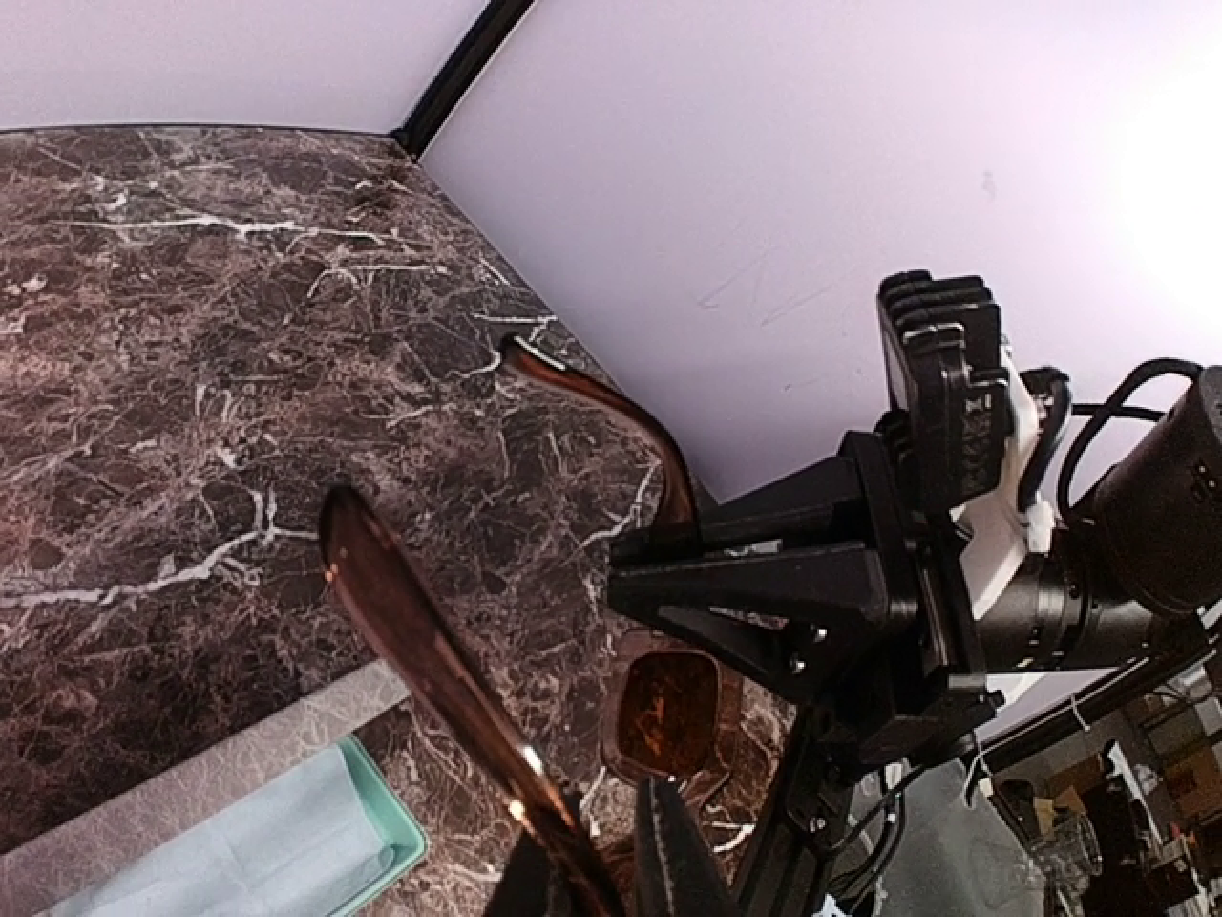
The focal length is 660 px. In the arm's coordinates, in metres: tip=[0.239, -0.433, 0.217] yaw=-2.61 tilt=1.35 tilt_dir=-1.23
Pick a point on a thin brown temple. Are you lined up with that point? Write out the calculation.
Thin brown temple: pixel (396, 616)
Going straight down, the gripper lands at: (278, 905)
Gap right in the picture ≈ -0.049 m, ignoring height (the point only appears right of the landing spot because of the viewpoint)
Gap up in the picture ≈ 0.000 m
Picture right, in the arm's axes = (cos(yaw), sin(yaw)) = (cos(-2.61), sin(-2.61)) = (-0.862, -0.507)
Picture up, in the arm's axes = (-sin(yaw), cos(yaw)) = (0.507, -0.862)
Move = gap right · picture right + gap up · picture up = -0.049 · (-0.862, -0.507) + 0.000 · (0.507, -0.862) = (0.042, 0.025) m
Target = tip + move = (0.239, -0.433) + (0.042, 0.025) = (0.281, -0.408) m
Length of the move = √(0.042² + 0.025²) = 0.049 m
Lined up (within 0.02 m)? 0.049 ≥ 0.02, so no
